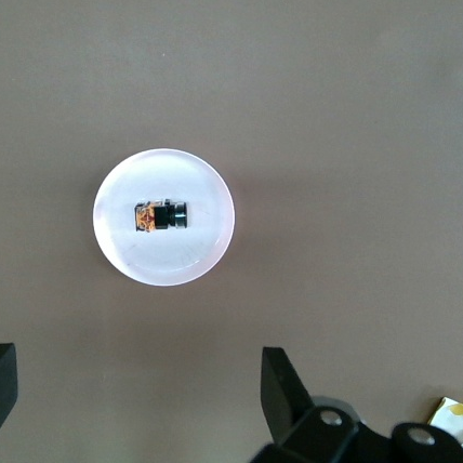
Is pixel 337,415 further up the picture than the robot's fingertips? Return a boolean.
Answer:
false
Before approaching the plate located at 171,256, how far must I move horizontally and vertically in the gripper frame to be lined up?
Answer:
0.016 meters to the right and 0.057 meters down
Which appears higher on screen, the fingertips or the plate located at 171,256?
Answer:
the plate located at 171,256
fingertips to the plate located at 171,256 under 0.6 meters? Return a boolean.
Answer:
true
